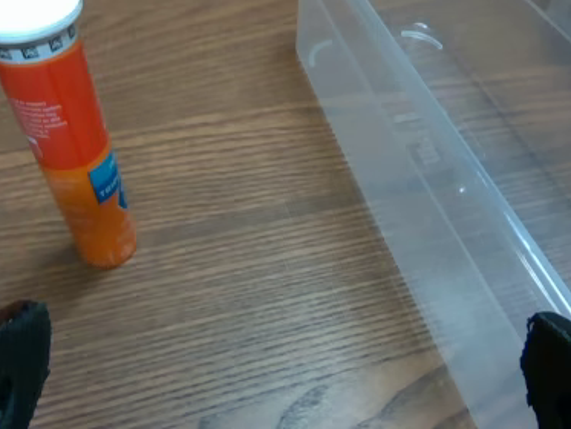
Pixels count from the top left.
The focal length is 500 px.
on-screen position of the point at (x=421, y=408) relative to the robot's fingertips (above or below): below
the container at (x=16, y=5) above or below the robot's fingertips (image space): above
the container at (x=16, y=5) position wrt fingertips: 7.2 centimetres to the left, 5.0 centimetres up, 6.6 centimetres forward
